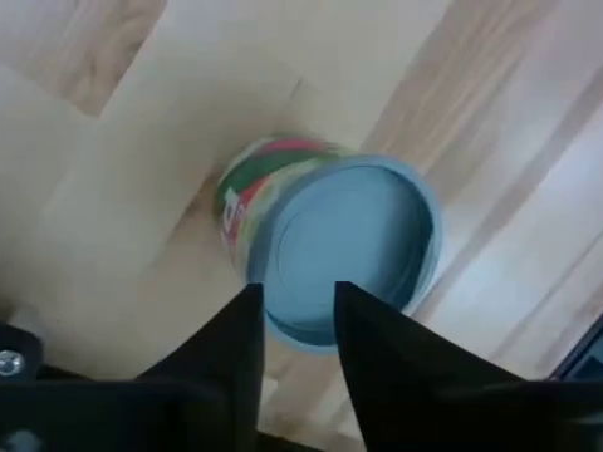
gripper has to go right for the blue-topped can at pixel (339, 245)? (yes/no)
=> yes
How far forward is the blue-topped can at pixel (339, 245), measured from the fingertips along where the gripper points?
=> 0.018 meters
